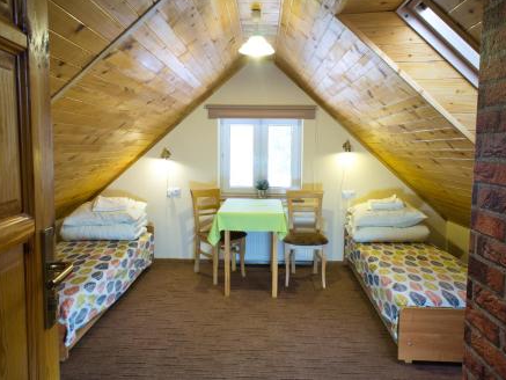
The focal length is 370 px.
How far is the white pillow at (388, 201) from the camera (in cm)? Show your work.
Endpoints: (368, 207), (402, 200)
Physical span ≈ 36.1 cm
Span in pixels = sqrt((402 - 368)^2 + (207 - 200)^2) = 35 px
Distance = focal length * physical span / span in pixels = 370 * 36.1 / 35 = 381.6 cm
